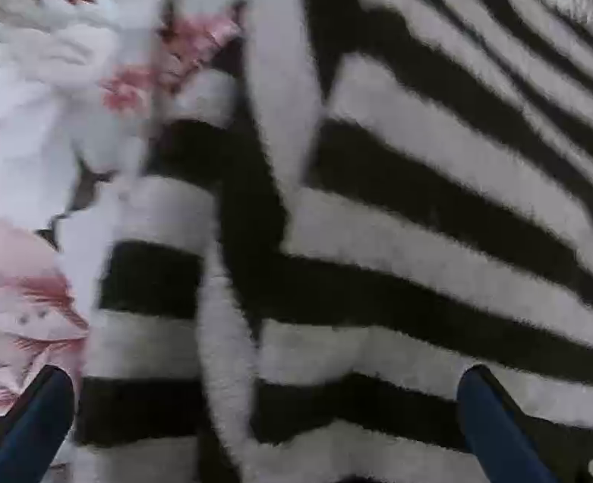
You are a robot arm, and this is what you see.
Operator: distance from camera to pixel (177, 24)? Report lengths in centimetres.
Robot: approx. 15.9 centimetres
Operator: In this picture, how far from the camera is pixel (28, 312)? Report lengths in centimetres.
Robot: approx. 13.3 centimetres
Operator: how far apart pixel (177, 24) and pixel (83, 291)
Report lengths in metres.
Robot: approx. 0.103 metres
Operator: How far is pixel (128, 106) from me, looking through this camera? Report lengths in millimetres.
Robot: approx. 139 millimetres
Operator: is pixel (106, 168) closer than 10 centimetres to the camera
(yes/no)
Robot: no
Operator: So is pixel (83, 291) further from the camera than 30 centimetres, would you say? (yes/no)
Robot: no
